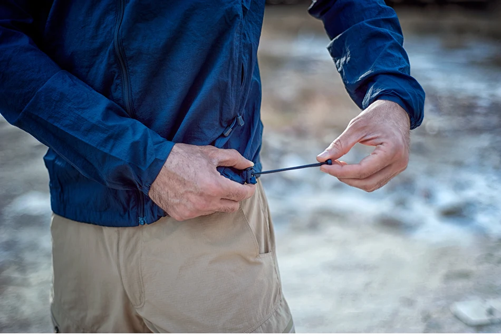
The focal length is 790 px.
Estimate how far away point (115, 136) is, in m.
1.001
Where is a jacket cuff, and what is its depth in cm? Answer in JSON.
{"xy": [398, 96], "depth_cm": 113.4}
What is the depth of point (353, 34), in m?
1.205
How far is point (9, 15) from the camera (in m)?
1.017
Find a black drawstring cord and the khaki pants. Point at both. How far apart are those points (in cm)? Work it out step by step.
Black drawstring cord: at (253, 174), depth ≈ 111.0 cm
Khaki pants: at (171, 275), depth ≈ 109.2 cm
Offset in the image plane ≈ 18.1 cm
Depth offset = 111.0 − 109.2 = 1.8 cm
Distance = √(offset in the image plane² + depth offset²) = √(18.1² + 1.8²) = 18.2 cm
